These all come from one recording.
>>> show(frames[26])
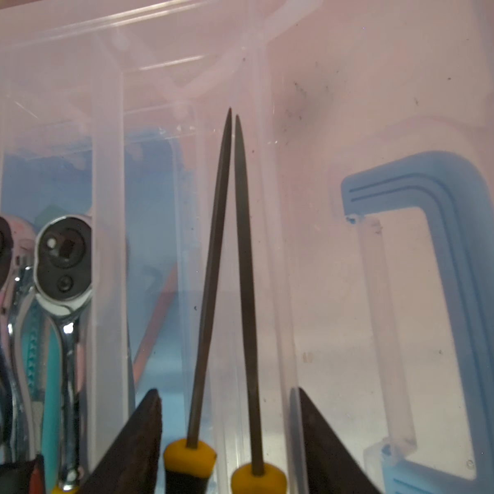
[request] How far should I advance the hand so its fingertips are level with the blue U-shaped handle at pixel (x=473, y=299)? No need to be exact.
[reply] 11 cm
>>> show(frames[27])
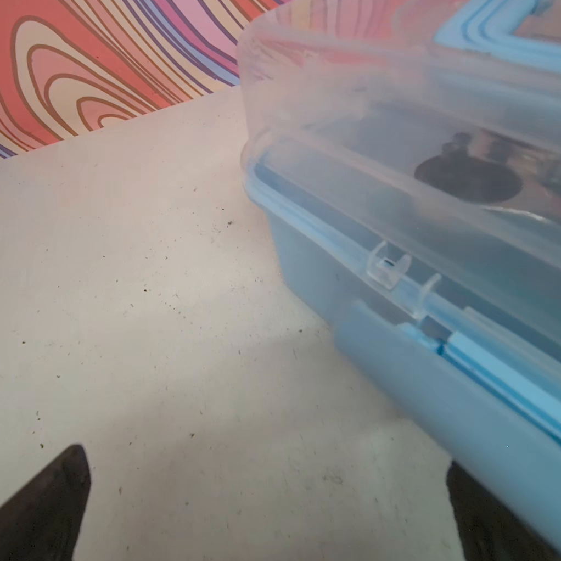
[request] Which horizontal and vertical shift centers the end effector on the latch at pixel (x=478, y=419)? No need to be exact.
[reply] Right: 5 cm, then up: 2 cm
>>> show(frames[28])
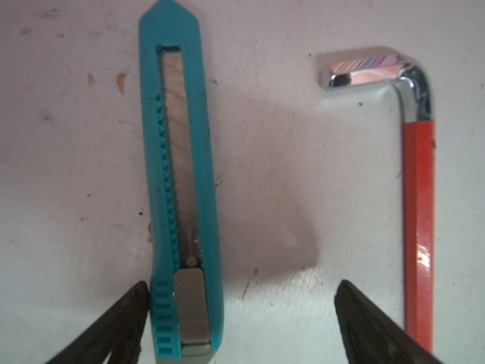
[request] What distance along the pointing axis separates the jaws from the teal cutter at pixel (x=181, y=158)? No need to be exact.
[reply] 2 cm
